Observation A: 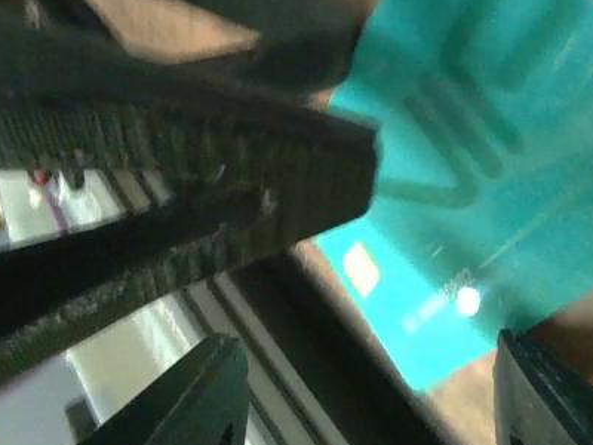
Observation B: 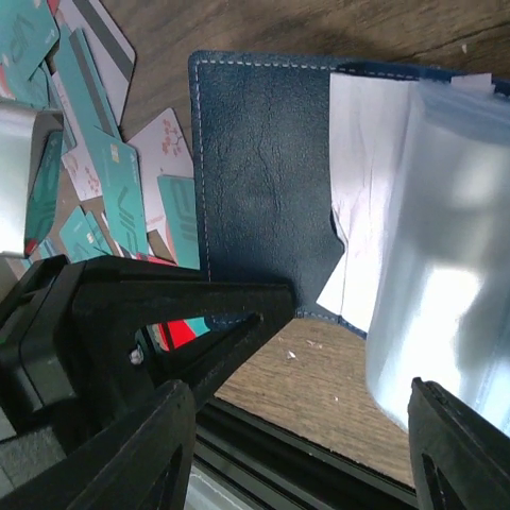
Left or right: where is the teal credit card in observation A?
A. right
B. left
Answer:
A.
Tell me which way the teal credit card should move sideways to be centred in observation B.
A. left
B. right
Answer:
B.
